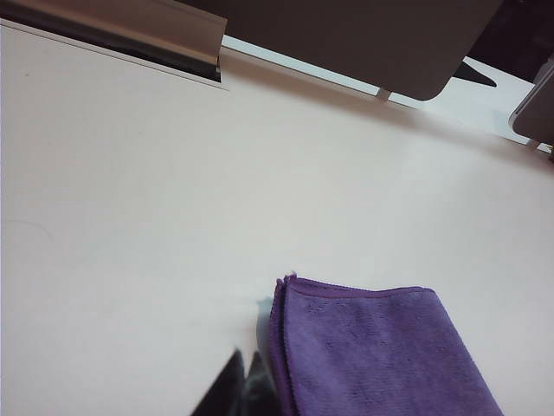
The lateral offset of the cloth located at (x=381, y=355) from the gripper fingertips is 0.075 m right.
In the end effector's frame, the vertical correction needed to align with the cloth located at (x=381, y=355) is 0.143 m down.
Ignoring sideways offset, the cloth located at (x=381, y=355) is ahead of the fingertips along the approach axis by 0.127 m.
